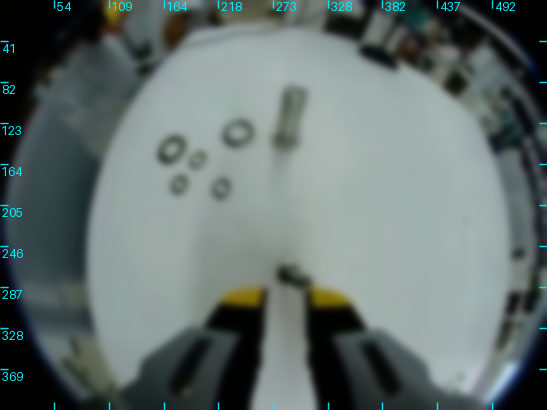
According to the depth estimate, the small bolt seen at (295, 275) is 0.143 meters from the camera.
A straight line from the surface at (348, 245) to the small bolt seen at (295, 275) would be 0.059 meters long.
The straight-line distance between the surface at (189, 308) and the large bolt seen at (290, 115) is 0.189 meters.
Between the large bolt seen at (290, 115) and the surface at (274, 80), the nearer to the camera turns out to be the large bolt seen at (290, 115).
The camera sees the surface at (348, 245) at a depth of 0.160 meters.
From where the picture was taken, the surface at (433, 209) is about 0.185 meters away.
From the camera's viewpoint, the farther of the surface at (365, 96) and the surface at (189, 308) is the surface at (365, 96).
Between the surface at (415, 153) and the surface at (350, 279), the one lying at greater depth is the surface at (415, 153).
